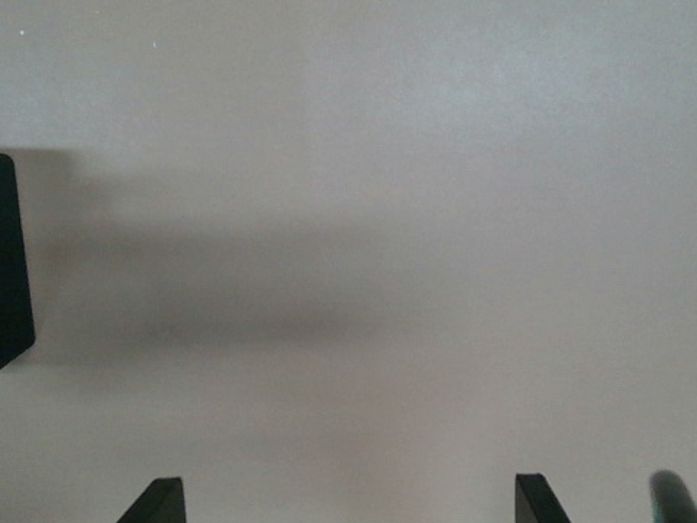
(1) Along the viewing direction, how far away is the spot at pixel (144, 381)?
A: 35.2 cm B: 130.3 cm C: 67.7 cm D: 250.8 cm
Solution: C
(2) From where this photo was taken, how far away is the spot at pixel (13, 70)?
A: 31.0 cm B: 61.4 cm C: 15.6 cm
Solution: B
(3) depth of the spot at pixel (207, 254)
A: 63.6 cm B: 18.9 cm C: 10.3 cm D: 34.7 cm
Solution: A
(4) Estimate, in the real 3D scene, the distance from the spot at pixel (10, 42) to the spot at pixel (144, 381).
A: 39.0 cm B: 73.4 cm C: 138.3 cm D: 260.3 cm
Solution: A
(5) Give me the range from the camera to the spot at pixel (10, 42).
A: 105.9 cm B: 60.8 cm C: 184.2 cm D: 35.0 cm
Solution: B
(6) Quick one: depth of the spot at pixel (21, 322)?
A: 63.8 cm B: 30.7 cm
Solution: A
